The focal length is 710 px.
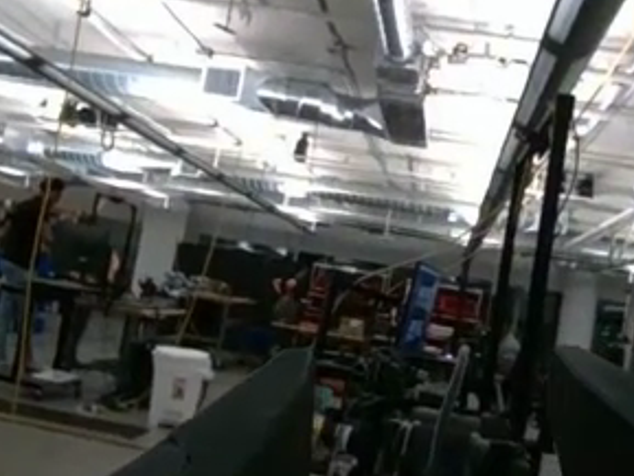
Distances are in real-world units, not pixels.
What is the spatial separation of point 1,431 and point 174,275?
1.796m

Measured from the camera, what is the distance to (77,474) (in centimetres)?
425.7

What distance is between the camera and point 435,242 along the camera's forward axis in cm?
573.2

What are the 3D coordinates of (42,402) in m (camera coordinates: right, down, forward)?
(-2.137, 1.292, 5.697)

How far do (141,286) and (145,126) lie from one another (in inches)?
52.38

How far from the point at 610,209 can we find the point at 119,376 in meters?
4.202

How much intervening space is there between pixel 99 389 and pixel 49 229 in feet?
4.514

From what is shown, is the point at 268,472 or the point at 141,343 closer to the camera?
the point at 268,472

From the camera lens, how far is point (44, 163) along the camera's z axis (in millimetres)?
6092

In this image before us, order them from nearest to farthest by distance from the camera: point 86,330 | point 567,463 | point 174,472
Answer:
point 174,472, point 567,463, point 86,330

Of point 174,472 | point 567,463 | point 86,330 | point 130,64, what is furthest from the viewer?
point 86,330

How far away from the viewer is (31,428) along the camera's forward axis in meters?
5.057

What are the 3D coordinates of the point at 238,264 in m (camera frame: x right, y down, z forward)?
(-0.636, 0.218, 5.910)

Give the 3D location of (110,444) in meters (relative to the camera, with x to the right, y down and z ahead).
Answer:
(-1.417, 1.429, 4.990)

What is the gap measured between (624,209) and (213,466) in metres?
5.838

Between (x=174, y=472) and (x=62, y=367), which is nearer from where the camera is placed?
(x=174, y=472)

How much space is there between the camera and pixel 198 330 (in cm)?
590.8

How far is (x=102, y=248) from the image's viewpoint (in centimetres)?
583.4

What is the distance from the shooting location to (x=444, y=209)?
226.33 inches

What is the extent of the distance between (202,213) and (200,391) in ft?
4.971

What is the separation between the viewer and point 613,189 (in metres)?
5.400

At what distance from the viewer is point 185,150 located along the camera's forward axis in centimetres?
609.8

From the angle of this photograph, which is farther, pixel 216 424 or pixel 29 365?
pixel 29 365
